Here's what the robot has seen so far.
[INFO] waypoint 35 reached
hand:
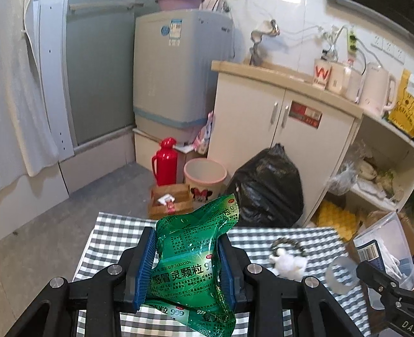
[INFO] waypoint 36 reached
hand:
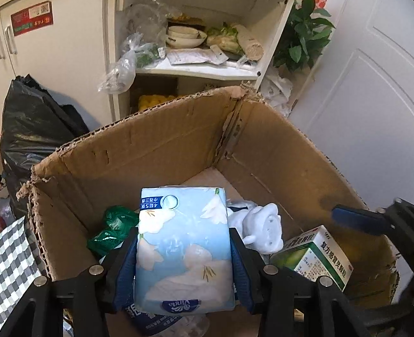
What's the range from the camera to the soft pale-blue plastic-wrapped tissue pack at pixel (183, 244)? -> 9.7 centimeters
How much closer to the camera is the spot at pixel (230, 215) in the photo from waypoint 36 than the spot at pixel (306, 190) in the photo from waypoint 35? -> 70.1 centimeters
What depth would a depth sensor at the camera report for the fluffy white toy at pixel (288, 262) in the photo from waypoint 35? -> 31.2 centimeters
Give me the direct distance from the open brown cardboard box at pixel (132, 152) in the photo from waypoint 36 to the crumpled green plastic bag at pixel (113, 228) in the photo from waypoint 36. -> 9.5 centimeters
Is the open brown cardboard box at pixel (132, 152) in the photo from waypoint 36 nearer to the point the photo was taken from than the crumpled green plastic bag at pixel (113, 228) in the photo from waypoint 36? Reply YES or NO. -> YES
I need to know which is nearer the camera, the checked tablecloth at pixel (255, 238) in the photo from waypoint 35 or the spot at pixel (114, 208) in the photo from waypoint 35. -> the checked tablecloth at pixel (255, 238) in the photo from waypoint 35
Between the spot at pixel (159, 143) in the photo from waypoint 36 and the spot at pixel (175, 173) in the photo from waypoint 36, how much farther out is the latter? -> 6.8 centimeters
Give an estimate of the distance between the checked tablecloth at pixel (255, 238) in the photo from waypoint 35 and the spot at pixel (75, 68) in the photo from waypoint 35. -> 115.5 centimeters
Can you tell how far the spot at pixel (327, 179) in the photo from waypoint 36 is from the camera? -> 17.6 centimeters
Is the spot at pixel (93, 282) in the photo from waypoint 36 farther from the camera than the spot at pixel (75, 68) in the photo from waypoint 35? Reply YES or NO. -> NO
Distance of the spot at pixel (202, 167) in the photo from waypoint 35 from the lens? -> 117.1 centimeters
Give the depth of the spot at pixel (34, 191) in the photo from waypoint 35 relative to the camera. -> 80.1 centimeters
